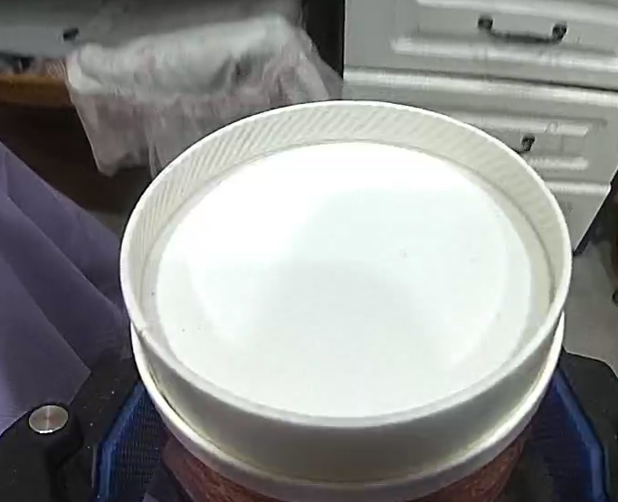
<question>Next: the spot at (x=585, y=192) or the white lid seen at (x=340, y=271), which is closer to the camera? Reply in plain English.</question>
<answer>The white lid seen at (x=340, y=271).</answer>
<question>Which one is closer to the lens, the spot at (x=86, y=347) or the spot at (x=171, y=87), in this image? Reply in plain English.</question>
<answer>The spot at (x=86, y=347) is closest.</answer>
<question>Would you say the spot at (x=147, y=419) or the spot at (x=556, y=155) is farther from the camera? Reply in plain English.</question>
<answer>The spot at (x=556, y=155) is further.</answer>
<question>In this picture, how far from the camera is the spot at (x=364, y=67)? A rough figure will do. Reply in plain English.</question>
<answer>It's about 666 mm away.</answer>
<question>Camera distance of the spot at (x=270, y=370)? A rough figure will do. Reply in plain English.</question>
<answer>I'd say 70 mm.</answer>
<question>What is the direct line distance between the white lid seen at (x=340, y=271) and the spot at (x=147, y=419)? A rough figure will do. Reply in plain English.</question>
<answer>It comes to 43 mm.</answer>
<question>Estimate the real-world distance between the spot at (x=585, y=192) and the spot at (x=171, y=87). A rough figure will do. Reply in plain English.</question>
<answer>Roughly 632 mm.</answer>
